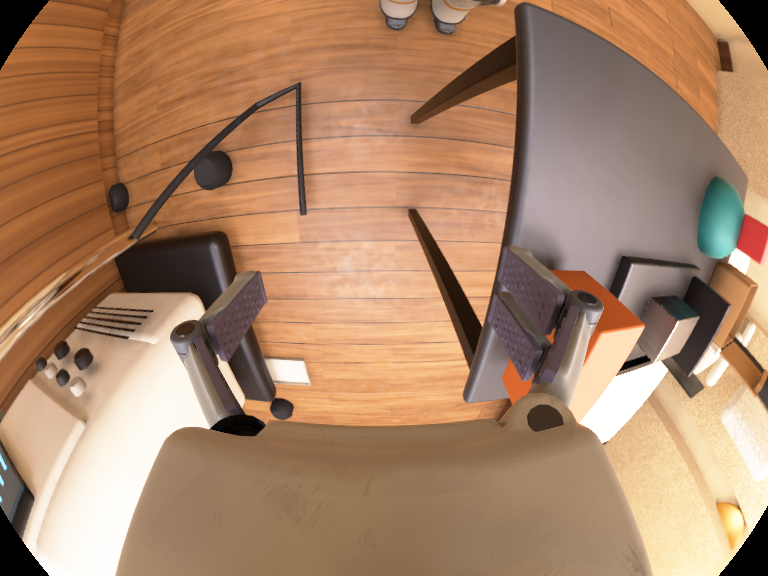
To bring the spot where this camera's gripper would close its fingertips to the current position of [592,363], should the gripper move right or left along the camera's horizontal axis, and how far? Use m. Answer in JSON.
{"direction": "right", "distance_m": 0.127}

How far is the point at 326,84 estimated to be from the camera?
0.699 m

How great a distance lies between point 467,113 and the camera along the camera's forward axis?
759 mm

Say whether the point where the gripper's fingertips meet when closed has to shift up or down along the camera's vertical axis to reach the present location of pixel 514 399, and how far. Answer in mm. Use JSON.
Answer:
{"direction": "down", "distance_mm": 101}

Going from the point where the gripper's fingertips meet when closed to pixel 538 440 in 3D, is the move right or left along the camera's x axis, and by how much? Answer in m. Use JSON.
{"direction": "right", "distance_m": 0.027}

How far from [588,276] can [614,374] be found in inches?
3.09

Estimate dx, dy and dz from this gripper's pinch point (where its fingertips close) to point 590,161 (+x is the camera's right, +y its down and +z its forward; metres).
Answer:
(0.164, -0.098, 0.017)

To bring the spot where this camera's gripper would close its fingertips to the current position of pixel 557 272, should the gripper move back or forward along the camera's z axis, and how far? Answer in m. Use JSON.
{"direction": "forward", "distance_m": 0.040}

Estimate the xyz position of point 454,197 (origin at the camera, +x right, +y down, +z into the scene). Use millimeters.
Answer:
(259, -333, 918)

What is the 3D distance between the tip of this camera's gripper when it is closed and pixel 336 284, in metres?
0.977

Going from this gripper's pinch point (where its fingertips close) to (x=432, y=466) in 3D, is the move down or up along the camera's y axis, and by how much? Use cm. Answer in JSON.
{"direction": "down", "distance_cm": 2.7}

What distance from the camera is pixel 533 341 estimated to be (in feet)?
0.320

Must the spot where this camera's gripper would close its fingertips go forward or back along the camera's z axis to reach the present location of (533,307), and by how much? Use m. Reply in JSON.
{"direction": "back", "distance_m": 0.036}

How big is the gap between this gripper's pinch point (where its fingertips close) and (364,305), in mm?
1019

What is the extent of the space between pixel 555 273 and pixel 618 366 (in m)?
0.084

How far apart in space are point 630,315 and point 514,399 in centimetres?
12.4

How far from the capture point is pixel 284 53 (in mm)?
621

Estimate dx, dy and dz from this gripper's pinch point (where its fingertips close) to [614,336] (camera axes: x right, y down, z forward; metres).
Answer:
(0.135, 0.029, -0.019)

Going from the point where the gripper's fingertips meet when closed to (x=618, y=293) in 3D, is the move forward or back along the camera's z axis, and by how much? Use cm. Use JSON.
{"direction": "forward", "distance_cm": 6.4}

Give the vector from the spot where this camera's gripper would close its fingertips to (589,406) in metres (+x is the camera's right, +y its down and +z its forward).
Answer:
(0.162, 0.094, 0.019)
